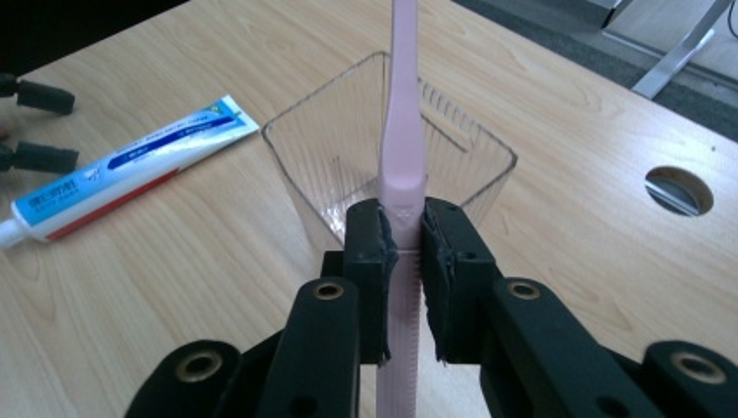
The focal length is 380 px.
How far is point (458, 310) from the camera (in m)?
0.076
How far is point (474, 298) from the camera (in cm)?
7.5
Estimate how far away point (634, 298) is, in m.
0.261
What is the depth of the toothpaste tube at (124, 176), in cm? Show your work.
True span ≈ 3.7 cm
Opposite edges: (113, 153), (134, 196)
Apparent span = sqrt((134 - 113)^2 + (196 - 153)^2) = 48 px
Depth = focal length * true span / apparent span = 380 * 3.7 / 48 = 29.3 cm
